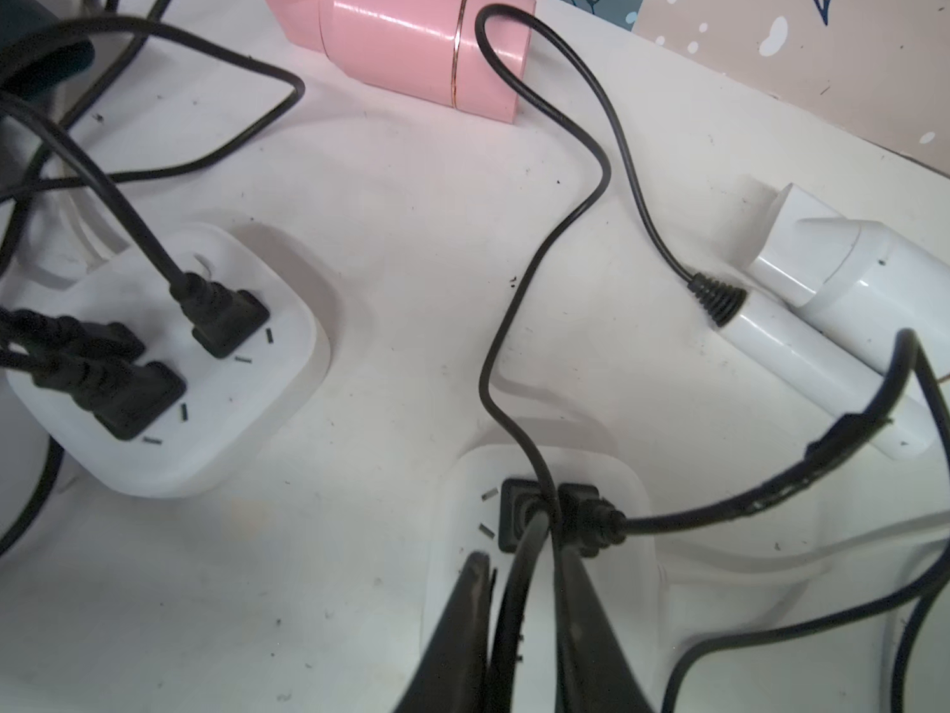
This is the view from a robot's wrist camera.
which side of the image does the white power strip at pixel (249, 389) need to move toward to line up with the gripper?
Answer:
right
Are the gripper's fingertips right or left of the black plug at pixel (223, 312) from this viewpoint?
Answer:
right
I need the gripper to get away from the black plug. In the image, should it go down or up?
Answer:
down
